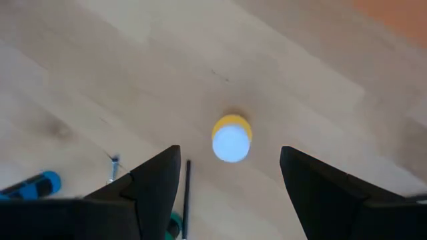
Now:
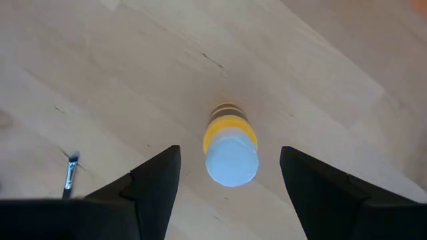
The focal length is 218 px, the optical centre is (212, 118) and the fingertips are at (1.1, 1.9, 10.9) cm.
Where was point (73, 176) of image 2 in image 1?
[115, 173]
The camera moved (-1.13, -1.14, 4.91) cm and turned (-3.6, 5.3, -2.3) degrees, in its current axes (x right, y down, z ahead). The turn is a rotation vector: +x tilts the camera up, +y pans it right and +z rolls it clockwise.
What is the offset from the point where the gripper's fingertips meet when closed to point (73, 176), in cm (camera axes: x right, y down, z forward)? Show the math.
In image 1: (115, 173)
Lens distortion: small
Without the rotation = (115, 173) rotated by (3.6, -5.3, 2.3) degrees = (89, 156)
Shift in y = 156 - 176 = -20 px
Pixels from centre = 156 - 118 = 38 px
Depth = (focal length · move down - pixels from centre · move ahead) / shift = (218 · (-1.14) - 38 · 4.91) / (-20) = (-248.52 - 186.58) / (-20) = -435.1 / (-20) = 21.8 cm
Right of the camera ≈ -14.1 cm
Down from the camera ≈ 5.9 cm
Offset = (right, down, depth) - fingertips = (-14.1, 5.9, 21.8) - (1.1, 1.9, 10.9) = (-15.2, 4.0, 10.9) cm
Between the fingers? no
